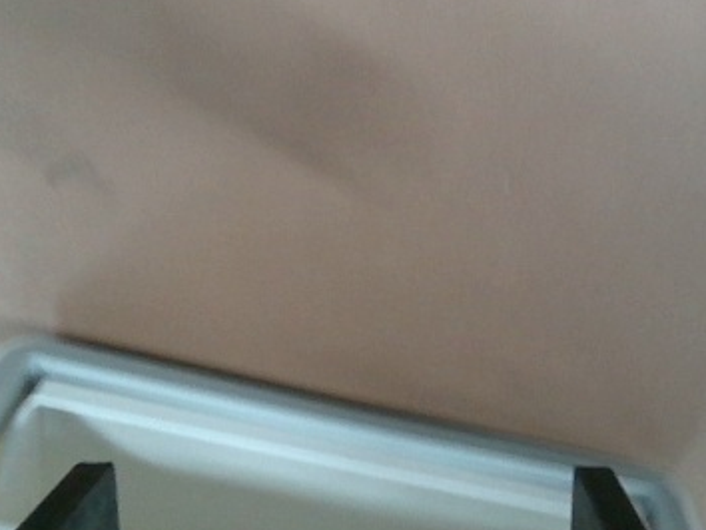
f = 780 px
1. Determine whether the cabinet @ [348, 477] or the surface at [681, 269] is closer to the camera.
the surface at [681, 269]
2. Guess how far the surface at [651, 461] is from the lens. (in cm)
roughly 32.7cm
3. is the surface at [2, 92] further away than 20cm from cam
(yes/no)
yes
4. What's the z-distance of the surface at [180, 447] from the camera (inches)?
roughly 12.4in
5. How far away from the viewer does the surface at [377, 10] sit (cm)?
roughly 23.6cm
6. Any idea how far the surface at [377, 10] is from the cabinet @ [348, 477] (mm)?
roughly 182mm
